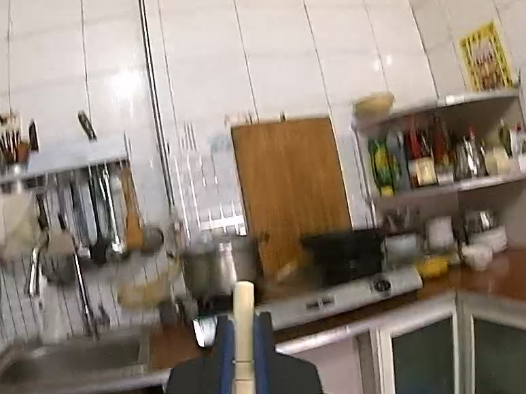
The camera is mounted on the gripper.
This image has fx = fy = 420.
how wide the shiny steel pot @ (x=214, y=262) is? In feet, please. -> Roughly 0.8 feet.
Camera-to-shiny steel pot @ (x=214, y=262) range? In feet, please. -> I'd say 4.0 feet.
